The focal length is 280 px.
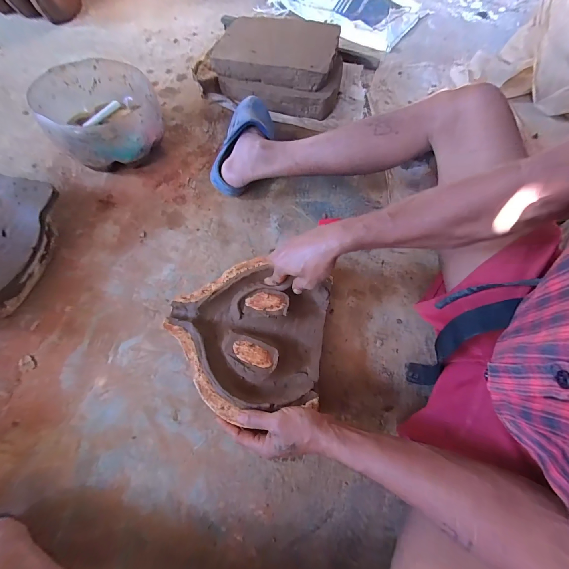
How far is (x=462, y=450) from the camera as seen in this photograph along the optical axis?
35.1cm

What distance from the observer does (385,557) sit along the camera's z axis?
377mm

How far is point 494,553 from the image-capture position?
0.810 ft

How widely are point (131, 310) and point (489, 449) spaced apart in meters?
0.57

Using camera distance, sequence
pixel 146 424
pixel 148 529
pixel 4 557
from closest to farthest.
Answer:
1. pixel 4 557
2. pixel 148 529
3. pixel 146 424

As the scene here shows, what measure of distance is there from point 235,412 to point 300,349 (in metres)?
0.14

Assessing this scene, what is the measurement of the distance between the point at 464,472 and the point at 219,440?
1.058ft

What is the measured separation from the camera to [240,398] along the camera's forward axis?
15.91 inches

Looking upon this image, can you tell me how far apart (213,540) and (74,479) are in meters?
0.21

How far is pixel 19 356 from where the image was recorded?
18.25 inches

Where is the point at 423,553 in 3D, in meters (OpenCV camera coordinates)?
(0.146, 0.282, 0.294)

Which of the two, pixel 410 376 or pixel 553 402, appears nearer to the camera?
pixel 553 402

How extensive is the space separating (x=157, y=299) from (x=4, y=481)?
316 millimetres

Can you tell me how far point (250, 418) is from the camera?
0.38m

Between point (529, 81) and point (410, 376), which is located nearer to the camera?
point (410, 376)

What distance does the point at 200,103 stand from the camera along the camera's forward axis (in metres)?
0.76

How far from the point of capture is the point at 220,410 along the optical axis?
1.315 feet

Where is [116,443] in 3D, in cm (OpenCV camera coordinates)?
(-25.0, 23.6, 41.8)

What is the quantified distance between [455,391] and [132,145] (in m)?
0.75

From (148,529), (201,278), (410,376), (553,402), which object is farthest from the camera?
(201,278)

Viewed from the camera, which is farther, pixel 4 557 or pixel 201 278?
pixel 201 278

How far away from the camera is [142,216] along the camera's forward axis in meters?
0.61

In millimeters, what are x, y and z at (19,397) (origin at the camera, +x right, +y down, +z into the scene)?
(-416, 177, 440)
